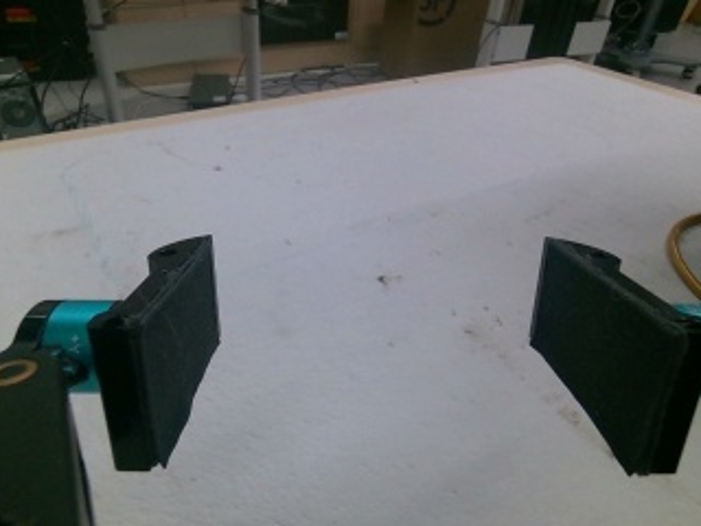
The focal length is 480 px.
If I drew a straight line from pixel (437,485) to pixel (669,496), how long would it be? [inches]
3.2
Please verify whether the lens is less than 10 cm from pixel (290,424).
no
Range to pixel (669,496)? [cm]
16.7
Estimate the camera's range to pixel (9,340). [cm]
19.3
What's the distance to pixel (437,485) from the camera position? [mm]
162
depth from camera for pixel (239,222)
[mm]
283
